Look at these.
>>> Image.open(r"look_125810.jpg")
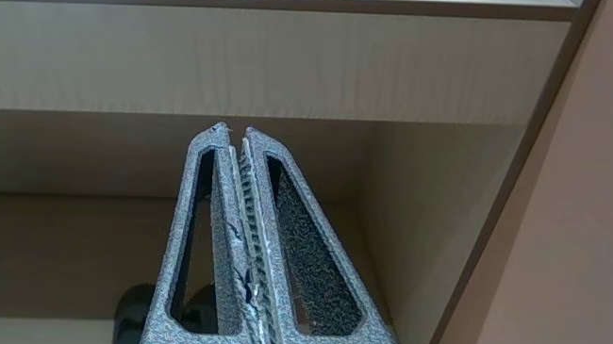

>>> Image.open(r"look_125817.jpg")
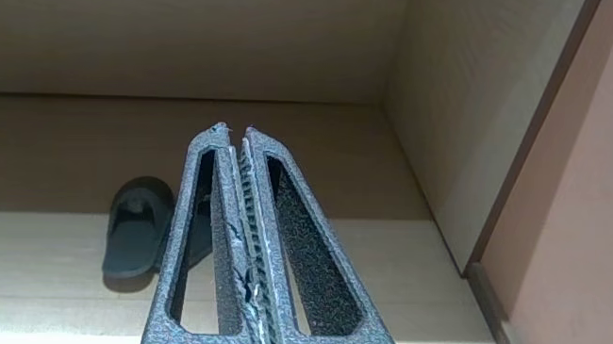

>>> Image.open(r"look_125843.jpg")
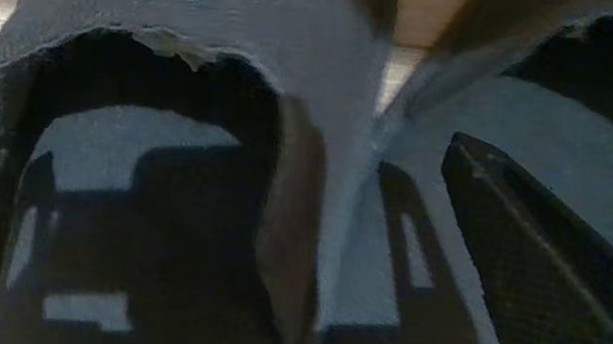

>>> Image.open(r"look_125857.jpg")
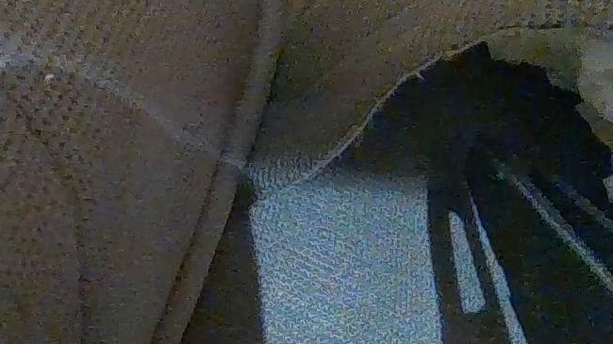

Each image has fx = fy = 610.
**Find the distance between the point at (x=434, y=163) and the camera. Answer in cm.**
11.3 cm

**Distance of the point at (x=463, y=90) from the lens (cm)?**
11.3 cm

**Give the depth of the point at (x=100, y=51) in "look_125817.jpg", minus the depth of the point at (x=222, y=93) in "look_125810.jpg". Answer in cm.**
48.1 cm

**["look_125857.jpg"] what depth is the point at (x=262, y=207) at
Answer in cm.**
10.5 cm

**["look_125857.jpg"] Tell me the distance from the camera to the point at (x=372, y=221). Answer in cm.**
10.9 cm

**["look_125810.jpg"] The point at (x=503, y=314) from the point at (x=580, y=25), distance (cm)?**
40.8 cm

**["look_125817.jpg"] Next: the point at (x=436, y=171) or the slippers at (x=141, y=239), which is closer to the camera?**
the slippers at (x=141, y=239)

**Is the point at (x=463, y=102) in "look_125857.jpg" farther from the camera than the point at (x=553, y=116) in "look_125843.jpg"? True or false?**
false

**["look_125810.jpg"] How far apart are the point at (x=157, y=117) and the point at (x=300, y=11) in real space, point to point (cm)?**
73.6 cm

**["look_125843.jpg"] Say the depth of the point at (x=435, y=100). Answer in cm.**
15.5 cm

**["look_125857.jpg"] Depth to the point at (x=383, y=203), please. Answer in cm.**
11.0 cm

